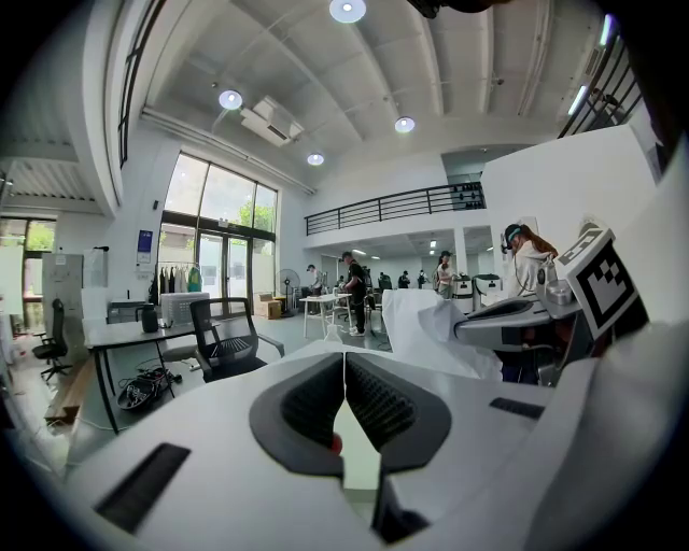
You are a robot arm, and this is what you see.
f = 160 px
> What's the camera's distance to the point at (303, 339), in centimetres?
310.4 cm
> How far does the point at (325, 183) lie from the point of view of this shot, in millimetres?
6601 mm
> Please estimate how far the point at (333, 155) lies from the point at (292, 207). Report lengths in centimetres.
288.3 cm
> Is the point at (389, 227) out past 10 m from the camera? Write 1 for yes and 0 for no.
0
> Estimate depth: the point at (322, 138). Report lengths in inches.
204.1 in
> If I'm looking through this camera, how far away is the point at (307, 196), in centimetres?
716.0 cm
